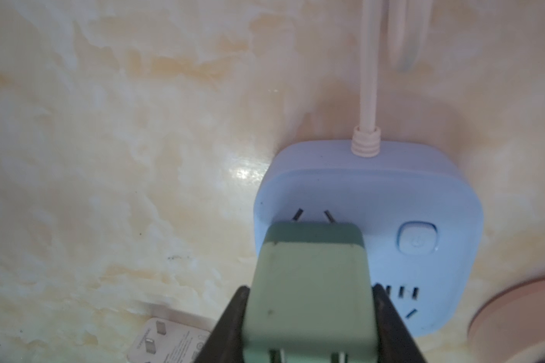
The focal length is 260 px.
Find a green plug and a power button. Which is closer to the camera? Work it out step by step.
Green plug: at (310, 282), depth: about 8.5 cm
Power button: at (417, 242), depth: about 11.0 cm
Compare the depths: 8.5 < 11.0
Answer: green plug
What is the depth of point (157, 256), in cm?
17.5
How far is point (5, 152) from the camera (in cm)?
14.8
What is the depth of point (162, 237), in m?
0.166
